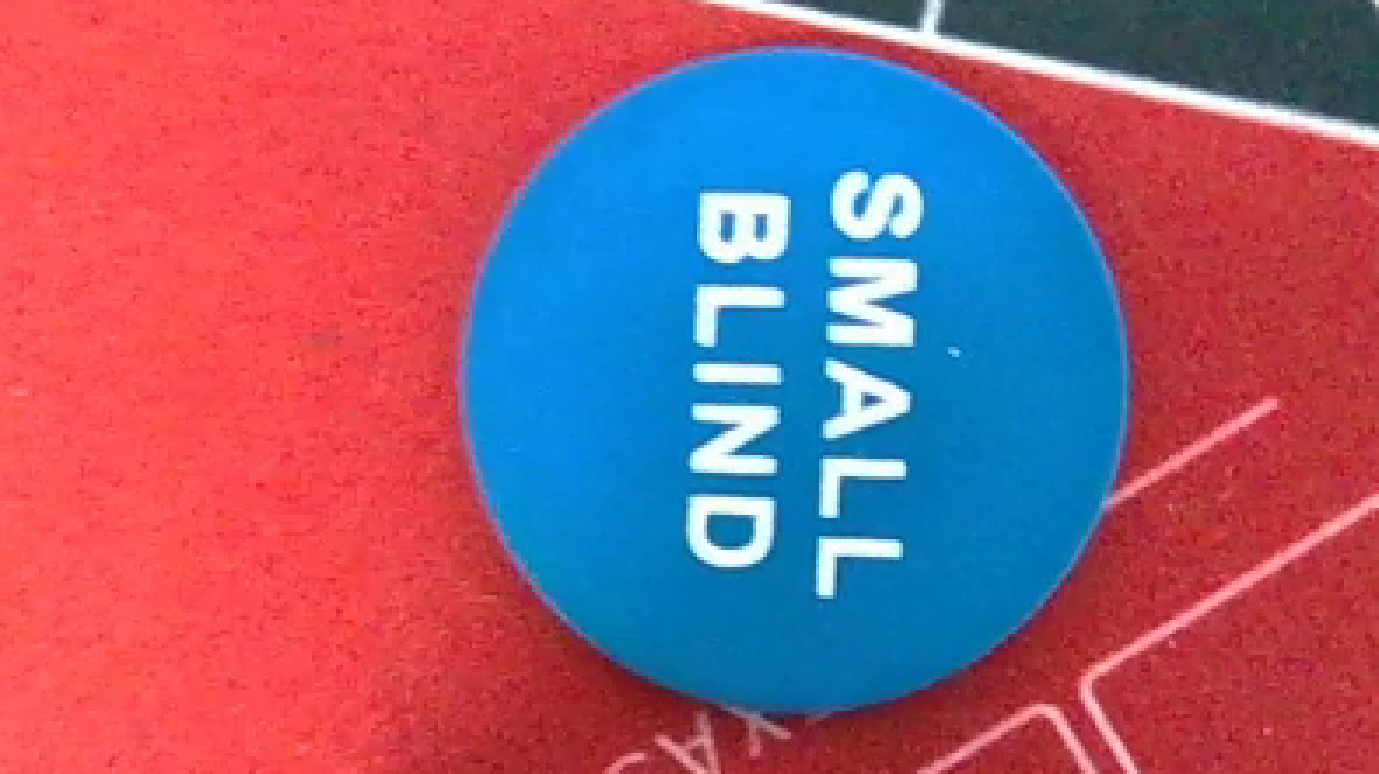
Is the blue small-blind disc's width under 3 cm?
No.

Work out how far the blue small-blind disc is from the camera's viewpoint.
Roughly 9.9 cm.

